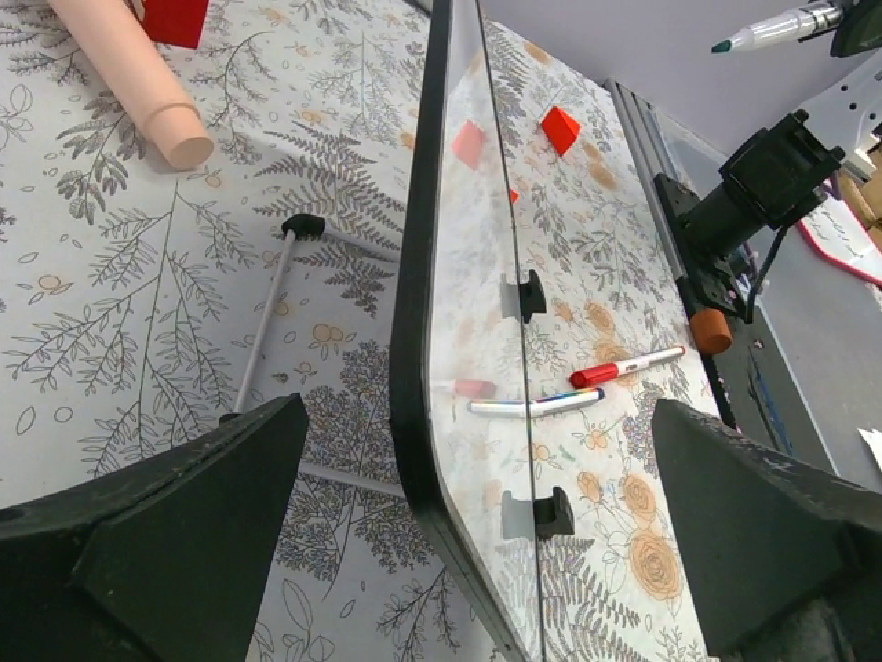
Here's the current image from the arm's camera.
The distance separating the marker at (591, 375) from the fingertips is 0.255 metres.
